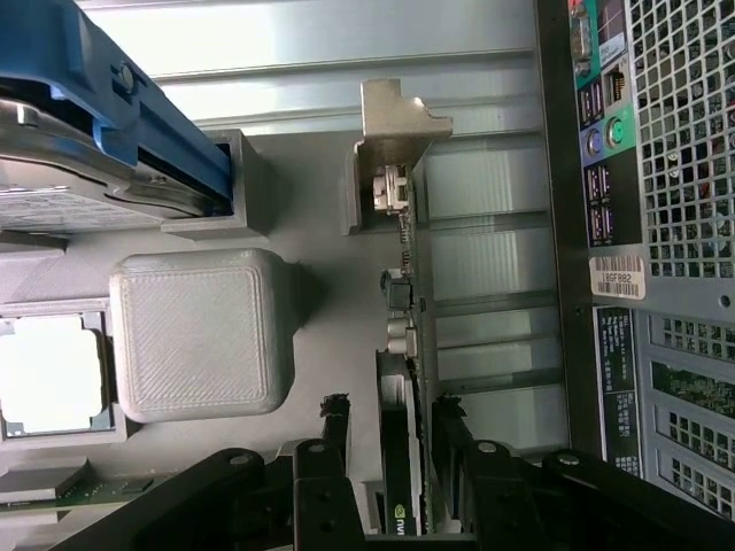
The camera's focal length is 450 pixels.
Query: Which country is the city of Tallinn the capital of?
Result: Estonia
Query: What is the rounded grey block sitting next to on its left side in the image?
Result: It's next to a square holder with a shiny, CPU-like chip in it.
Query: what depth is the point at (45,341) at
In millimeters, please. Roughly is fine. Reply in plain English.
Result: The depth is 194 mm.
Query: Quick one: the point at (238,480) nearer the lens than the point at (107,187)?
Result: yes
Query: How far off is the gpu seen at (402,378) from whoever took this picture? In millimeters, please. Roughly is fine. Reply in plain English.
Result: Maybe 143 mm.
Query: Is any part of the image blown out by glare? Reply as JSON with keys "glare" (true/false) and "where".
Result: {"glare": true, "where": "shiny square chip at the left edge"}
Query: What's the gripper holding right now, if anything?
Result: a graphics card, held on edge
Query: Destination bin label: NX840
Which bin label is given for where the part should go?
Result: The part should go to the bin labelled NX840.
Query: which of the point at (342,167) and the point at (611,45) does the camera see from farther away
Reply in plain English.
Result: The point at (342,167) is farther.
